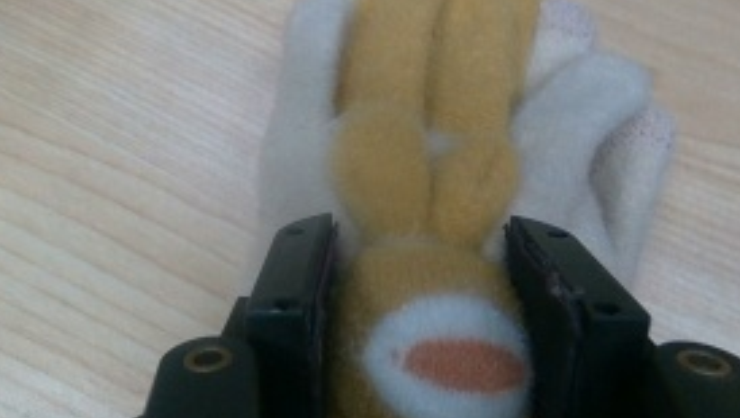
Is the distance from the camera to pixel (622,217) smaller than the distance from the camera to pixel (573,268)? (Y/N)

N

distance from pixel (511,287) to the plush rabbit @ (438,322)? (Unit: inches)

approx. 0.6 inches

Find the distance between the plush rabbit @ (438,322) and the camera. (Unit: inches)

approx. 3.1 inches

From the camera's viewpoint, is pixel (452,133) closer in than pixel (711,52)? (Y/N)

Y

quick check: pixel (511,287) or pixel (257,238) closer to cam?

pixel (511,287)

